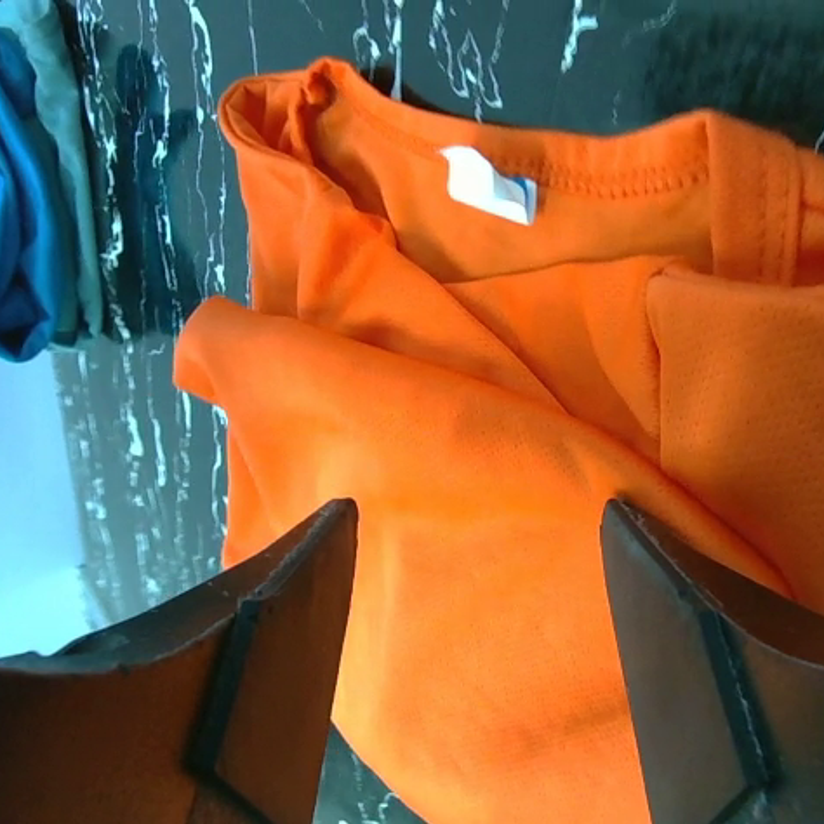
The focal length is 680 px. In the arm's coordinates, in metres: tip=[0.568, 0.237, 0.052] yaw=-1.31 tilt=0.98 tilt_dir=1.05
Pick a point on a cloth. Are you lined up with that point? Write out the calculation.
Cloth: pixel (746, 338)
Where the gripper would land, going straight down: (518, 498)
Offset right in the picture ≈ 0.050 m
Offset up in the picture ≈ 0.041 m
Picture right, in the arm's axes = (cos(yaw), sin(yaw)) = (cos(-1.31), sin(-1.31)) = (0.258, -0.966)
Picture up, in the arm's axes = (-sin(yaw), cos(yaw)) = (0.966, 0.258)
Move = offset right · picture right + offset up · picture up = 0.050 · (0.258, -0.966) + 0.041 · (0.966, 0.258) = (0.053, -0.038) m
Goal = tip + move = (0.568, 0.237) + (0.053, -0.038) = (0.621, 0.199) m
Length of the move = √(0.053² + (-0.038)²) = 0.065 m
Lined up (within 0.02 m)? 0.065 ≥ 0.02, so no
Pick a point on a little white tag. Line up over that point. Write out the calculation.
Little white tag: pixel (475, 183)
Where the gripper would land, going straight down: (518, 498)
Offset right in the picture ≈ -0.023 m
Offset up in the picture ≈ 0.072 m
Picture right, in the arm's axes = (cos(yaw), sin(yaw)) = (cos(-1.31), sin(-1.31)) = (0.258, -0.966)
Picture up, in the arm's axes = (-sin(yaw), cos(yaw)) = (0.966, 0.258)
Move = offset right · picture right + offset up · picture up = -0.023 · (0.258, -0.966) + 0.072 · (0.966, 0.258) = (0.064, 0.041) m
Goal = tip + move = (0.568, 0.237) + (0.064, 0.041) = (0.632, 0.278) m
Length of the move = √(0.064² + 0.041²) = 0.076 m
Lined up before the move (within 0.02 m)? 0.076 ≥ 0.02, so no
